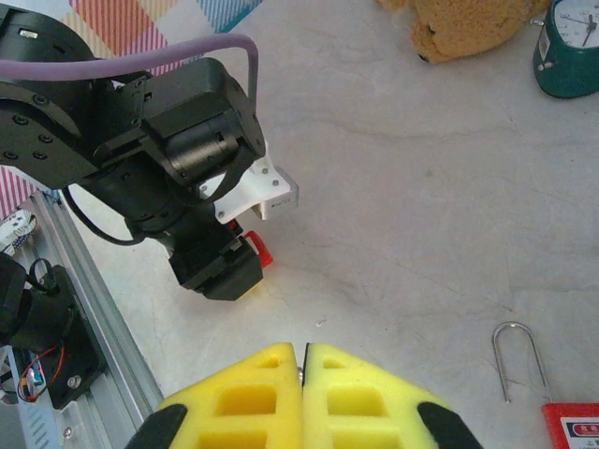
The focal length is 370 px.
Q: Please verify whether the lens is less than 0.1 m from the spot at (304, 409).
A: yes
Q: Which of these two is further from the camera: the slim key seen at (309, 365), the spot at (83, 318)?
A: I think the spot at (83, 318).
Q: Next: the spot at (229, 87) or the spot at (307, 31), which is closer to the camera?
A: the spot at (229, 87)
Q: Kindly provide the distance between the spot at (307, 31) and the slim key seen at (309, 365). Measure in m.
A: Around 0.602 m, point to point.
